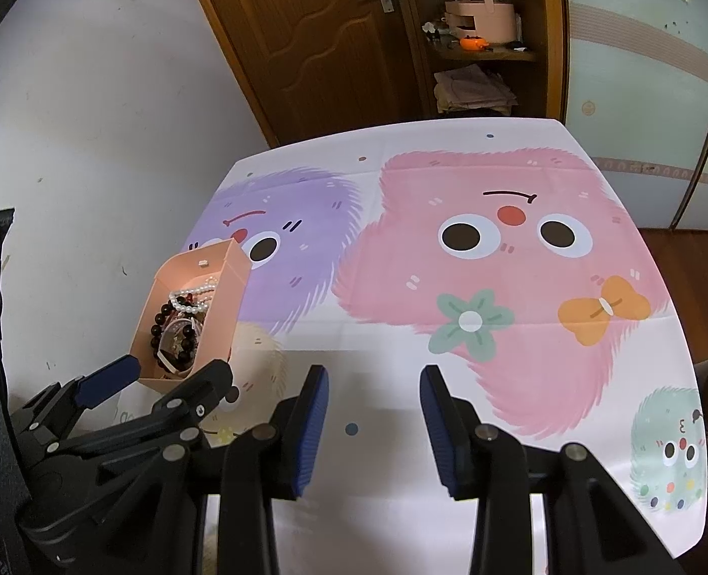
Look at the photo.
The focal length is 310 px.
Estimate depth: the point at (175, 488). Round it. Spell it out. five centimetres
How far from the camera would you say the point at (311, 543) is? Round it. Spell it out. seventeen centimetres
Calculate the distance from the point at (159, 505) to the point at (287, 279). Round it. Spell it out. thirty centimetres
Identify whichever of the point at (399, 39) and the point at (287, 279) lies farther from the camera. the point at (399, 39)
